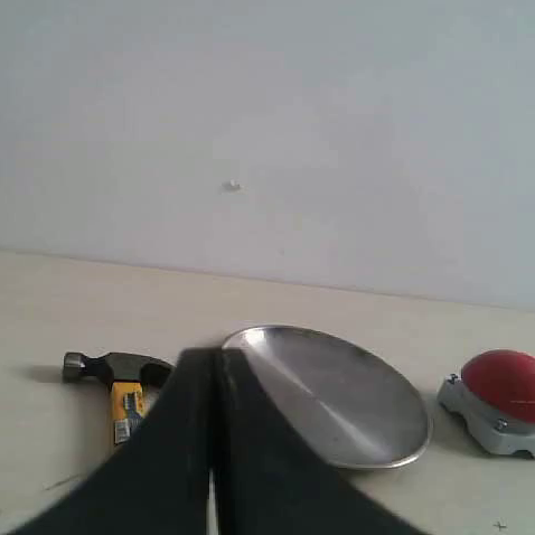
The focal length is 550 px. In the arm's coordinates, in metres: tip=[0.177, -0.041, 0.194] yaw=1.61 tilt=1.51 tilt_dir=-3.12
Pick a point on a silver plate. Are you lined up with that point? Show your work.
Silver plate: at (336, 390)
Spot straight below the gripper: below the picture
Error right in the picture: about 0.169 m
Error up in the picture: about 0.333 m
Picture right, in the arm's axes = (cos(yaw), sin(yaw)) = (cos(1.61), sin(1.61)) = (-0.039, 0.999)
Picture up, in the arm's axes = (-sin(yaw), cos(yaw)) = (-0.999, -0.039)
Move = error right * picture right + error up * picture up = 0.169 * (-0.039, 0.999) + 0.333 * (-0.999, -0.039) = (-0.339, 0.156) m
Goal = tip + move = (0.177, -0.041) + (-0.339, 0.156) = (-0.162, 0.115) m
Distance to move = sqrt((-0.339)^2 + 0.156^2) = 0.373 m
Lined up (within 0.02 m)? 0.373 >= 0.02, so no
